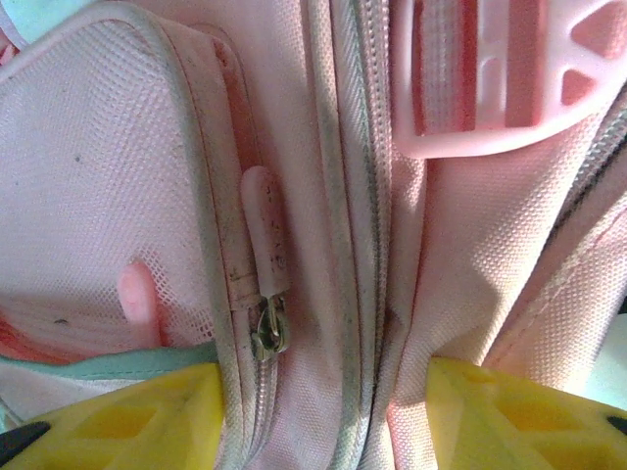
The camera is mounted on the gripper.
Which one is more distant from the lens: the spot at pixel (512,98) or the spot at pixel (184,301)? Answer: the spot at pixel (184,301)
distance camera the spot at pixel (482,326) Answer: 3.1 inches
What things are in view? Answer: A pink bag with zippers, a mesh pocket and a plastic buckle is in view, along with two yellow gripper fingers.
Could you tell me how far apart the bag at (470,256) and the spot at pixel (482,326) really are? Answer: 0.6 inches
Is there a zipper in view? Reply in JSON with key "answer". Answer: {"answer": "yes"}
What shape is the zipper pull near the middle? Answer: Long and narrow with a rounded end
